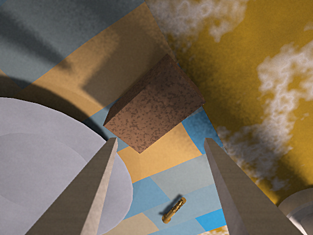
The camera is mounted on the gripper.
the plate at (x=49, y=165) depth estimate	24 cm
closer: the bolt at (x=173, y=210) or the box at (x=154, y=105)	the box
the spot at (x=51, y=122) camera distance	19 cm
less depth (the spot at (x=233, y=82) vs the spot at (x=298, y=141))	the spot at (x=233, y=82)
the spot at (x=77, y=87) depth from viewpoint	19 cm
range to the spot at (x=181, y=185)	27 cm
the spot at (x=78, y=163) depth from viewpoint	24 cm
